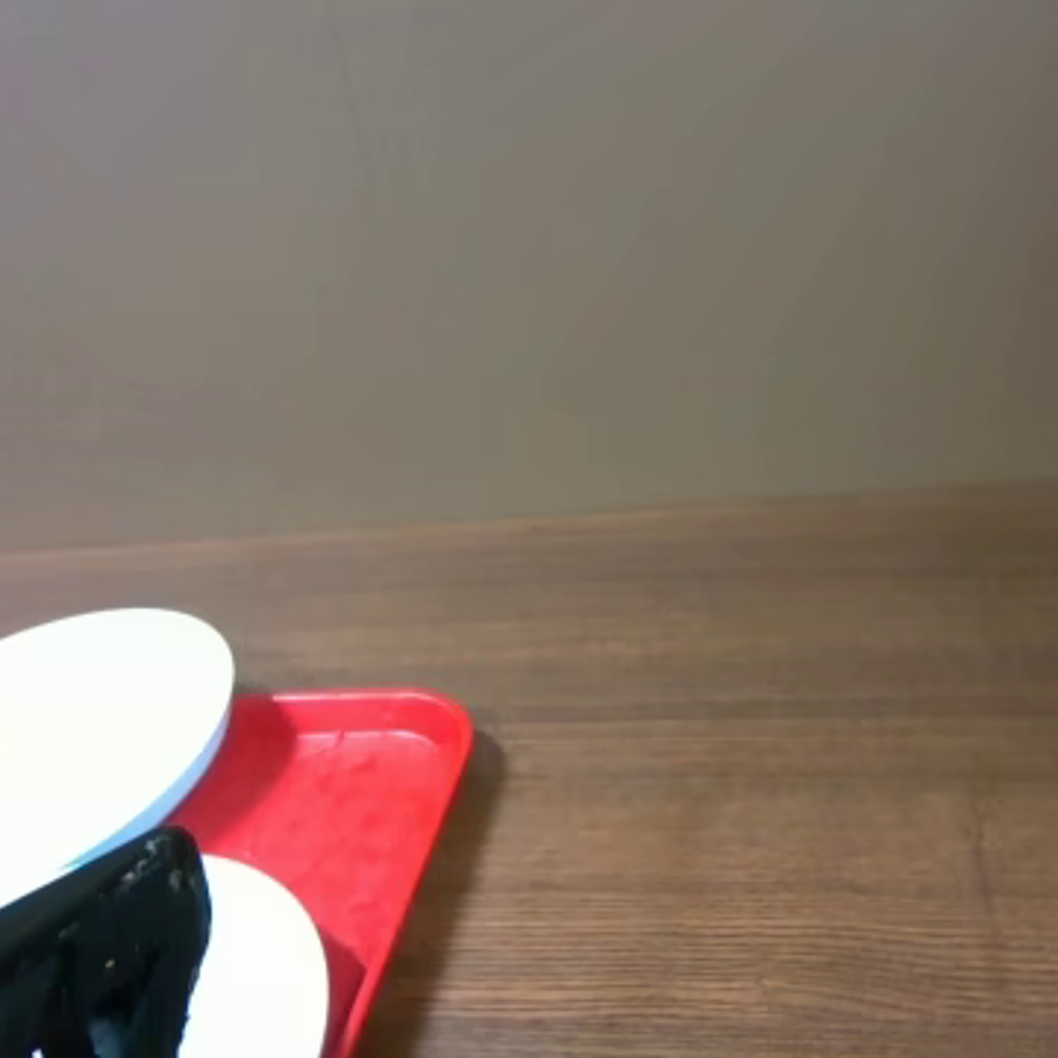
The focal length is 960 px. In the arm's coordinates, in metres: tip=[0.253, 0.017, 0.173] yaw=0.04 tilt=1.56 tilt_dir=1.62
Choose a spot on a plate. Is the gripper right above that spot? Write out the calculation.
Plate: at (36, 750)
Going straight down, the gripper lands: below the image
Offset right in the image ≈ -0.310 m
Offset up in the image ≈ 0.273 m
Image right, in the arm's axes = (cos(yaw), sin(yaw)) = (cos(0.04), sin(0.04)) = (0.999, 0.040)
Image up, in the arm's axes = (-sin(yaw), cos(yaw)) = (-0.040, 0.999)
Move = offset right * image right + offset up * image up = -0.310 * (0.999, 0.040) + 0.273 * (-0.040, 0.999) = (-0.321, 0.260) m
Goal = tip + move = (0.253, 0.017) + (-0.321, 0.260) = (-0.068, 0.277) m
Distance to move = sqrt((-0.321)^2 + 0.260^2) = 0.413 m
Lined up (within 0.02 m)? 0.413 >= 0.02, so no
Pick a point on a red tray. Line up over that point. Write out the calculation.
Red tray: at (315, 803)
Going straight down, the gripper lands: below the image
Offset right in the image ≈ -0.165 m
Offset up in the image ≈ 0.231 m
Image right, in the arm's axes = (cos(yaw), sin(yaw)) = (cos(0.04), sin(0.04)) = (0.999, 0.040)
Image up, in the arm's axes = (-sin(yaw), cos(yaw)) = (-0.040, 0.999)
Move = offset right * image right + offset up * image up = -0.165 * (0.999, 0.040) + 0.231 * (-0.040, 0.999) = (-0.174, 0.224) m
Goal = tip + move = (0.253, 0.017) + (-0.174, 0.224) = (0.079, 0.241) m
Distance to move = sqrt((-0.174)^2 + 0.224^2) = 0.284 m
Lined up before the move (within 0.02 m)? 0.284 >= 0.02, so no
